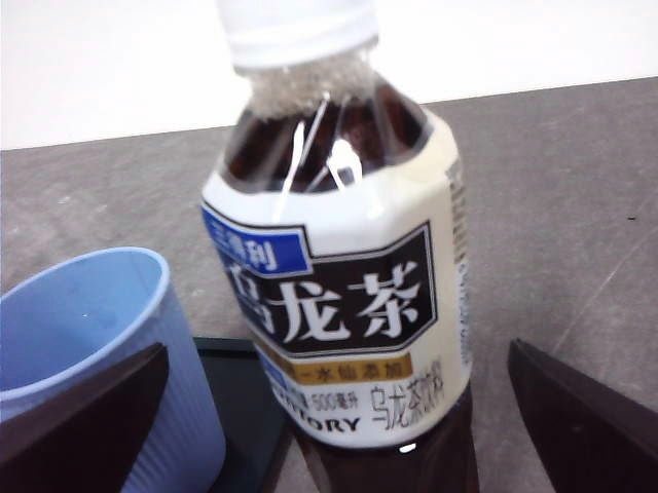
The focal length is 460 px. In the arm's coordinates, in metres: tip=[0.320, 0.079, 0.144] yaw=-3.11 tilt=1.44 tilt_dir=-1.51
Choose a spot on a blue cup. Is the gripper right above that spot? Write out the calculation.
Blue cup: at (99, 307)
Spot straight below the gripper: (340, 356)
Gap right in the image ≈ -0.122 m
Gap up in the image ≈ 0.087 m
Image right, in the arm's axes = (cos(yaw), sin(yaw)) = (cos(-3.11), sin(-3.11)) = (-1.000, -0.032)
Image up, in the arm's axes = (-sin(yaw), cos(yaw)) = (0.032, -1.000)
Move = gap right · image right + gap up · image up = -0.122 · (-1.000, -0.032) + 0.087 · (0.032, -1.000) = (0.125, -0.083) m
New position = tip + move = (0.320, 0.079) + (0.125, -0.083) = (0.445, -0.004) m
Length of the move = √(0.125² + (-0.083)²) = 0.150 m
Lined up (within 0.02 m)? 0.150 ≥ 0.02, so no
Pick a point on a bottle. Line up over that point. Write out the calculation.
Bottle: at (332, 210)
Spot straight below the gripper: (340, 356)
Gap right in the image ≈ 0.010 m
Gap up in the image ≈ -0.012 m (as if seen from straight overhead; perspective puts the point's pixel above the landing spot)
Image right, in the arm's axes = (cos(yaw), sin(yaw)) = (cos(-3.11), sin(-3.11)) = (-1.000, -0.032)
Image up, in the arm's axes = (-sin(yaw), cos(yaw)) = (0.032, -1.000)
Move = gap right · image right + gap up · image up = 0.010 · (-1.000, -0.032) + (-0.012) · (0.032, -1.000) = (-0.010, 0.012) m
New position = tip + move = (0.320, 0.079) + (-0.010, 0.012) = (0.310, 0.091) m
Length of the move = √((-0.010)² + 0.012²) = 0.016 m
Lined up before moving (within 0.02 m)? 0.016 < 0.02, so yes
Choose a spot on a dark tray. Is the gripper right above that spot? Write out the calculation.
Dark tray: at (254, 423)
Spot straight below the gripper: (340, 356)
Gap right in the image ≈ -0.072 m
Gap up in the image ≈ 0.077 m (as if seen from straight overhead; perspective puts the point's pixel below the landing spot)
Image right, in the arm's axes = (cos(yaw), sin(yaw)) = (cos(-3.11), sin(-3.11)) = (-1.000, -0.032)
Image up, in the arm's axes = (-sin(yaw), cos(yaw)) = (0.032, -1.000)
Move = gap right · image right + gap up · image up = -0.072 · (-1.000, -0.032) + 0.077 · (0.032, -1.000) = (0.074, -0.075) m
New position = tip + move = (0.320, 0.079) + (0.074, -0.075) = (0.394, 0.004) m
Length of the move = √(0.074² + (-0.075)²) = 0.105 m
Lined up (within 0.02 m)? 0.105 ≥ 0.02, so no
